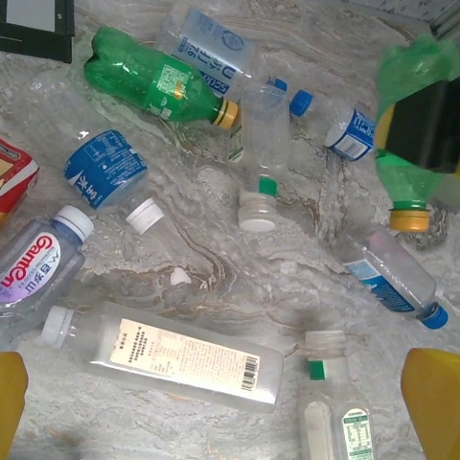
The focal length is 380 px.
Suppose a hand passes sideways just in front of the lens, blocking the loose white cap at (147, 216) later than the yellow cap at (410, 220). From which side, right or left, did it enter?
right
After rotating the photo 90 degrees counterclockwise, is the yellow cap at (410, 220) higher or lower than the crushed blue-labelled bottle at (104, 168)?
higher
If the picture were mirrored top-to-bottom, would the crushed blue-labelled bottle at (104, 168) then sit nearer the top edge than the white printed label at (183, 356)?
no
